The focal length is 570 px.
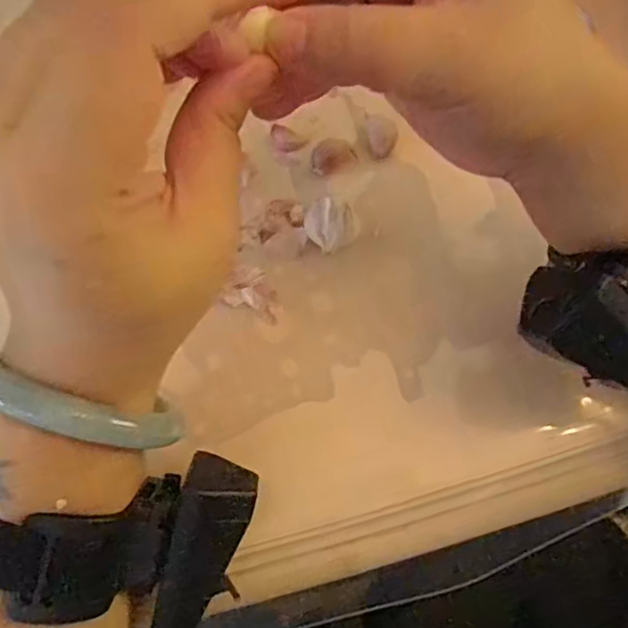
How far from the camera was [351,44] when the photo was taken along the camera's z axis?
0.559 feet

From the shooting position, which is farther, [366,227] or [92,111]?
[366,227]

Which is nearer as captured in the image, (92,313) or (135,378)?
(92,313)

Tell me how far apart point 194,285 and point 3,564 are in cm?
11.0

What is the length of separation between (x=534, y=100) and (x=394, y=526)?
0.621ft

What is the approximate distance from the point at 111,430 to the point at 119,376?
0.02m

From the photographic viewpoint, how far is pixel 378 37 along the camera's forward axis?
16.8 cm

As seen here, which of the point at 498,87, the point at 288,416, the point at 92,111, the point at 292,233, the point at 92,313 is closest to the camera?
the point at 92,111

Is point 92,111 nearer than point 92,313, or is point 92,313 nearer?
point 92,111

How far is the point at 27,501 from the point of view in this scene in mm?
181

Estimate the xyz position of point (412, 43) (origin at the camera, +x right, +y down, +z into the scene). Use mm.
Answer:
(29, -79, 167)

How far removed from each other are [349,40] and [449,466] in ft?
0.63

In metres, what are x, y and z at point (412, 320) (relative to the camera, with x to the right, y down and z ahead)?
(0.050, 0.003, 0.289)

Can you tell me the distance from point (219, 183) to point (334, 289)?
0.422ft

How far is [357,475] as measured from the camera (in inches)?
10.62

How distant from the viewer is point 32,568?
185 mm

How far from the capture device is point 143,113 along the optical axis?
0.14 meters

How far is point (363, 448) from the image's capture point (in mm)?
273

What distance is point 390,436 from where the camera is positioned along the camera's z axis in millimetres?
274

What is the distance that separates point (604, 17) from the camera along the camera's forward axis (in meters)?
0.40

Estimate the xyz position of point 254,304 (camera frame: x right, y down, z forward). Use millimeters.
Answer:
(-30, -5, 292)

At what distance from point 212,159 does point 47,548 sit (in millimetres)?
137

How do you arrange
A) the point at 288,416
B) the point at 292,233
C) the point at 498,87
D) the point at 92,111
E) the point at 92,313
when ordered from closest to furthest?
the point at 92,111
the point at 92,313
the point at 498,87
the point at 288,416
the point at 292,233
